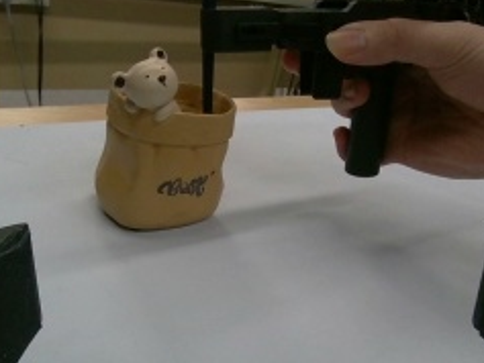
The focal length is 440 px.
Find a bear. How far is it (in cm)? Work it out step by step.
Pixel: (148, 84)
Opposite edges: (137, 64), (165, 116)
Span in pixels = sqrt((165 - 137)**2 + (116 - 64)**2) = 59 px
Actual span ~ 3.0 cm
Distance from the camera = focal length * actual span / span in pixels = 440 * 3.0 / 59 = 22.4 cm
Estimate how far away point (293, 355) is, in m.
0.213
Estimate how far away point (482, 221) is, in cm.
37.4
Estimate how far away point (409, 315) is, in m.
0.253
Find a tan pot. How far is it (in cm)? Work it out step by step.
Pixel: (160, 162)
Opposite edges: (105, 146), (221, 166)
Span in pixels = sqrt((221 - 105)**2 + (166 - 146)**2) = 118 px
Actual span ~ 7.2 cm
Distance from the camera = focal length * actual span / span in pixels = 440 * 7.2 / 118 = 26.8 cm
